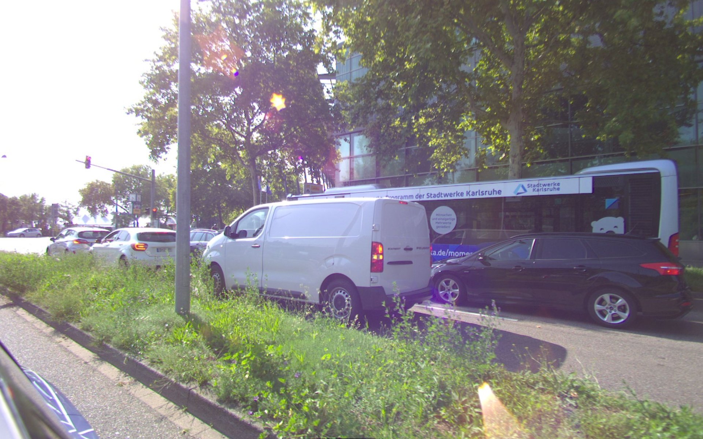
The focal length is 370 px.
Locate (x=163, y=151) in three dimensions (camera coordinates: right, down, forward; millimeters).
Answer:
(-10919, -3904, 21892)

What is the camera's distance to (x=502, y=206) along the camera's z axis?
11.5 m

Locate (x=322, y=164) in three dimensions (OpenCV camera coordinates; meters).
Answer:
(-1.74, -3.75, 26.28)

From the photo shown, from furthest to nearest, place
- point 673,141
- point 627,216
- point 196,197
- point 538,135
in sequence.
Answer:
point 196,197 → point 538,135 → point 673,141 → point 627,216

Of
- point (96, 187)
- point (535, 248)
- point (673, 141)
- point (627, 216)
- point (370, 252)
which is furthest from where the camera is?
point (96, 187)

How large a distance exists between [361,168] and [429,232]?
2961 cm

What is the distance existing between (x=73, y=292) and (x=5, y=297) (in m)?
1.93

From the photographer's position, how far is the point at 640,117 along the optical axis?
10.2m

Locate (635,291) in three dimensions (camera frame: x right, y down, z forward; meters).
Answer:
(4.49, 1.11, 5.66)

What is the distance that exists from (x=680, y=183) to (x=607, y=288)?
3.44 metres

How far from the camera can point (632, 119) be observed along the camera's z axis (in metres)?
10.2

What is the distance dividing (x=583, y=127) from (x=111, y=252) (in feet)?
55.9

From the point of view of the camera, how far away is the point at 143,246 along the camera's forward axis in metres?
10.2

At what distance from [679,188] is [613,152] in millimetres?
14119

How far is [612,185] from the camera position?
797 cm

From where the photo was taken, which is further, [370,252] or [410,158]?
[410,158]

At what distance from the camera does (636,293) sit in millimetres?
5698

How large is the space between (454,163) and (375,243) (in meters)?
15.2

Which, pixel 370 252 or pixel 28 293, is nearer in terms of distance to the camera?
pixel 370 252

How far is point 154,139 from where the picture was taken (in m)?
20.4

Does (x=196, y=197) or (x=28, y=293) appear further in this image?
(x=196, y=197)

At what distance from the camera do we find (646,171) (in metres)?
7.63

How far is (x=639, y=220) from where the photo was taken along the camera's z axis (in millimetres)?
7807
